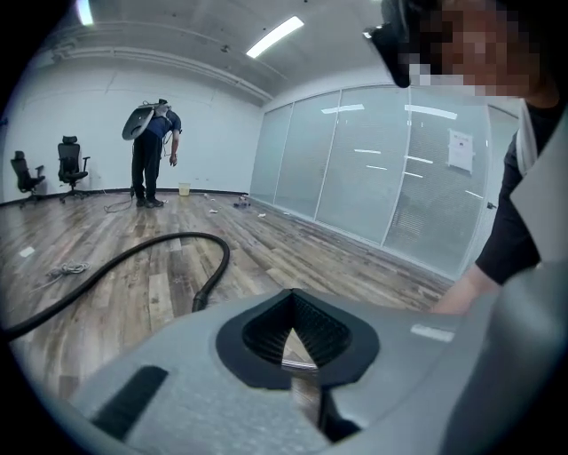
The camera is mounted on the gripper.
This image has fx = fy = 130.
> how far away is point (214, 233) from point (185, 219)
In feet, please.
1.6
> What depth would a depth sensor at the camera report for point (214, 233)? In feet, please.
3.5
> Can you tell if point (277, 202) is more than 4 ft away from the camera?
yep
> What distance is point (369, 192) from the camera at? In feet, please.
5.3
